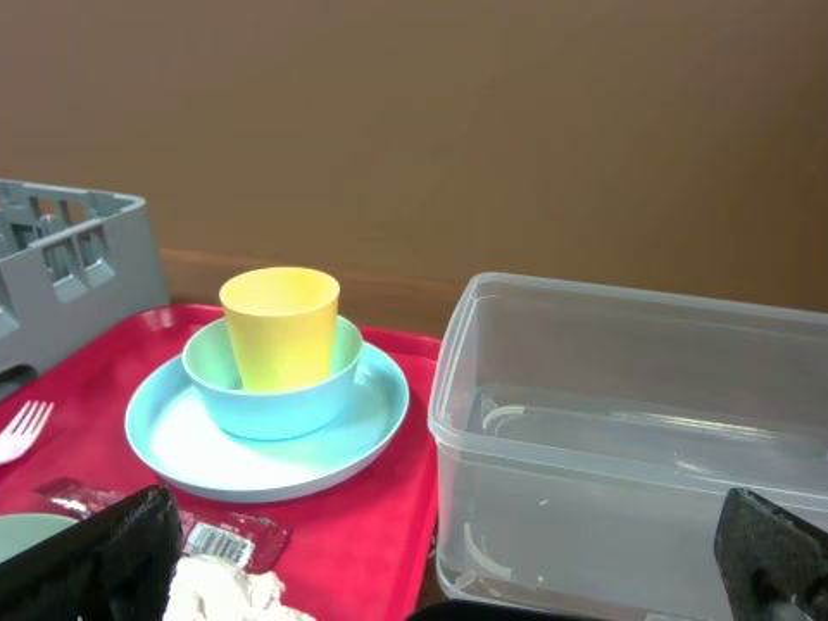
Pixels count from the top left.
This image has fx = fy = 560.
1. gripper to the white napkin at x=218, y=594: go left or go right?
left
2. side-to-side offset of the white fork at x=11, y=445 from fingertips
A rough figure will do.
0.27 metres left
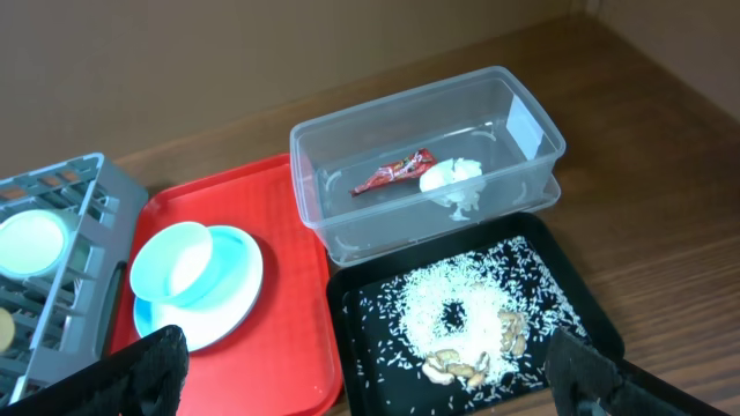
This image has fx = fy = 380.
3. gripper to the black tray at x=407, y=388: go left or go right?
right
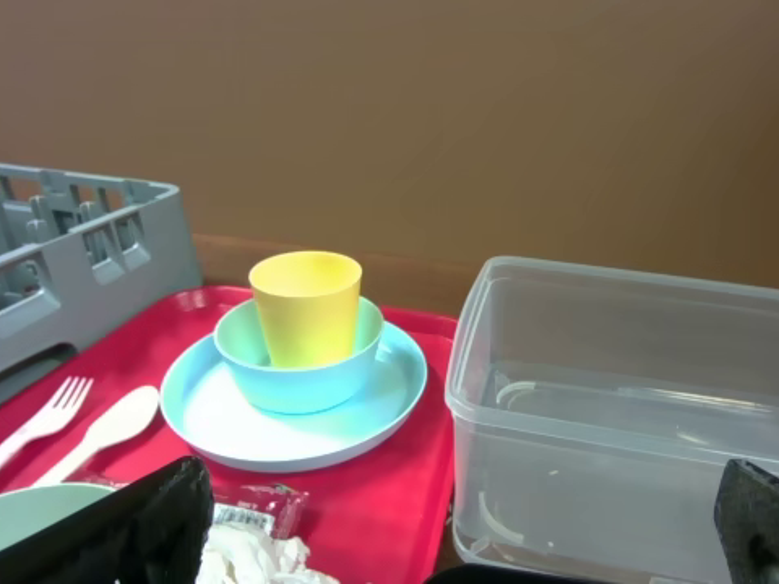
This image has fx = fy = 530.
4. gripper to the white napkin at x=247, y=558: go left or go right?
left
